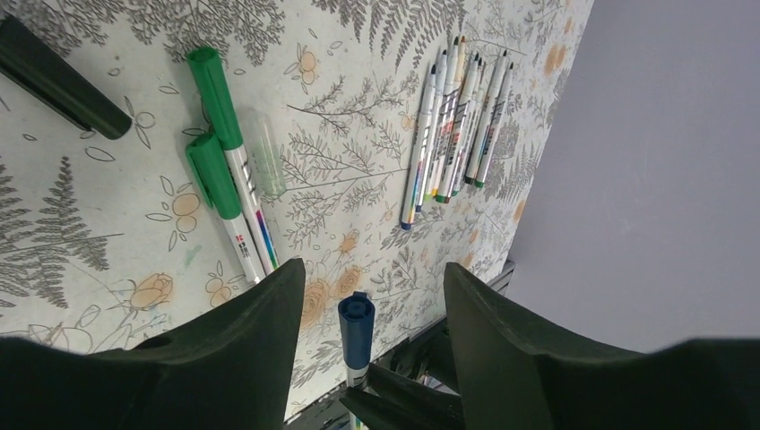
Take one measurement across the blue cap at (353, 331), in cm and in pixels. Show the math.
True span: about 1.1 cm
Edge pixels: (341, 331), (372, 331)
Span in pixels = 372 - 341 = 31 px
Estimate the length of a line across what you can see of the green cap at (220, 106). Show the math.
True span: about 4.2 cm
Edge pixels: (199, 48), (236, 148)
Span in pixels = sqrt((236 - 199)^2 + (148 - 48)^2) = 107 px
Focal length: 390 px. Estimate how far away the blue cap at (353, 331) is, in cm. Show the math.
Depth = focal length * true span / span in pixels = 390 * 1.1 / 31 = 13.8 cm
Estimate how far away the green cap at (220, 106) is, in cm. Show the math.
Depth = focal length * true span / span in pixels = 390 * 4.2 / 107 = 15.3 cm
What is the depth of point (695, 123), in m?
0.543
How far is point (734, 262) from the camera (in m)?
0.542
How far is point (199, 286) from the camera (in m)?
0.197
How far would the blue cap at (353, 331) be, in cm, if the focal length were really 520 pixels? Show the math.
Depth = focal length * true span / span in pixels = 520 * 1.1 / 31 = 18.5 cm
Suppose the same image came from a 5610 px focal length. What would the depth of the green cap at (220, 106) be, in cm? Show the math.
Depth = focal length * true span / span in pixels = 5610 * 4.2 / 107 = 220.2 cm
